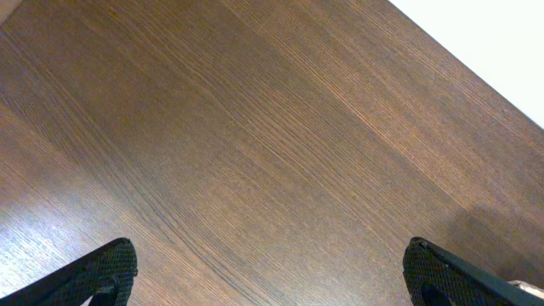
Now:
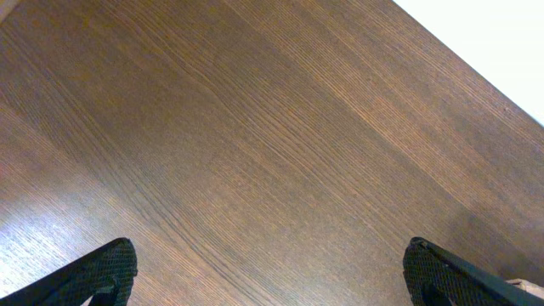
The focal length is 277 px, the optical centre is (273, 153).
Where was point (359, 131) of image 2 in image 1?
[359, 133]
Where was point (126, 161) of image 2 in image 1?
[125, 162]
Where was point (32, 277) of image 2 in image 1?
[31, 279]
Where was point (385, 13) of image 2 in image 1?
[384, 15]
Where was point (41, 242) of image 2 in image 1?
[40, 244]
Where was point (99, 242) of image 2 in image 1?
[98, 244]
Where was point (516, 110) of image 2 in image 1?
[514, 111]
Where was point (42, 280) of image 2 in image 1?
on the gripper
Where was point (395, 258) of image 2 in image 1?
[394, 260]
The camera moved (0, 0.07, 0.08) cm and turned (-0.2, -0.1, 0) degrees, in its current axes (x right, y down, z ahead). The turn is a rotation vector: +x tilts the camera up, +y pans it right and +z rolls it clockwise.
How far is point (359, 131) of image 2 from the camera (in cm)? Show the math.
Match in image 1: (359, 133)
Lens distortion: small
Corrected for the turn = (359, 133) rotated by (0.2, 0.1, 0) degrees = (360, 132)
Parallax in x = 360 - 359 = 1 px, too small to triangulate
Depth ~ 35.8 cm
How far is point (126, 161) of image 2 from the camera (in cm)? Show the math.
Match in image 1: (125, 162)
Lens distortion: small
Corrected for the turn = (125, 162) rotated by (0.2, 0.1, 0) degrees = (126, 161)
Parallax in x = 126 - 126 = 0 px, too small to triangulate
Depth ~ 34.8 cm
